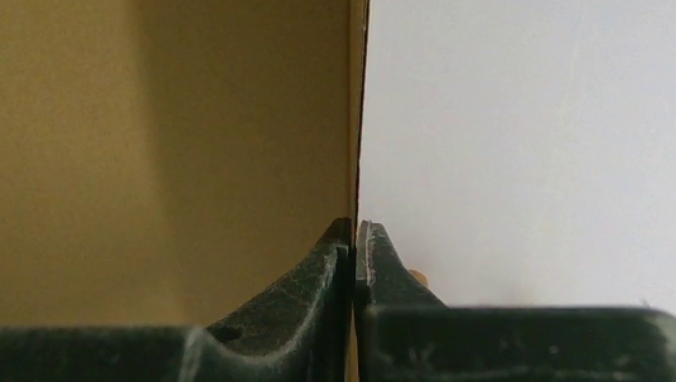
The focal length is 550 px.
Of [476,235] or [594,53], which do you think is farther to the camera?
[476,235]

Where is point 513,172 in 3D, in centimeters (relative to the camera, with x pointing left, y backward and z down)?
(-18.5, -56.1, -2.0)

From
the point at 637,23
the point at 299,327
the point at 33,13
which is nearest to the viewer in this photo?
the point at 299,327

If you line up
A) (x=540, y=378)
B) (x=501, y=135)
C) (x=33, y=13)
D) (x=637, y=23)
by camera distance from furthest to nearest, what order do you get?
1. (x=501, y=135)
2. (x=637, y=23)
3. (x=33, y=13)
4. (x=540, y=378)

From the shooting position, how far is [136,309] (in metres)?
0.217

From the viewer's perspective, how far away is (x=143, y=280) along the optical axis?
0.697ft

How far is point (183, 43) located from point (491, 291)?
0.541 meters

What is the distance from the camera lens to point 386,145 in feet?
1.939

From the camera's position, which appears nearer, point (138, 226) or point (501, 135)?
point (138, 226)

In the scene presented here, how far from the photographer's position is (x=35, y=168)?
0.664 ft

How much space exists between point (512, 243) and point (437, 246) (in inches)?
3.38

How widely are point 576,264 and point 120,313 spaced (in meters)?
0.508

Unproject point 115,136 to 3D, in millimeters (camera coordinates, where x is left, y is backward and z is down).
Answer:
(77, -195, -19)

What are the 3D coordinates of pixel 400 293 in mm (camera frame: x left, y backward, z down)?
(-10, -91, 17)

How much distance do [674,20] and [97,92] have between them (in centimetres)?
47.3

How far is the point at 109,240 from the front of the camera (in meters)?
0.208

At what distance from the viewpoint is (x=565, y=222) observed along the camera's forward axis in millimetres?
570

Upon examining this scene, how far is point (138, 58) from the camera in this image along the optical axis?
0.184 m

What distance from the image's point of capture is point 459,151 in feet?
1.867

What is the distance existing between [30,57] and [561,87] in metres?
0.453

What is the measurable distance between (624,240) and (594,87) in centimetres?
17.3

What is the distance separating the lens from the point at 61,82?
0.626 ft
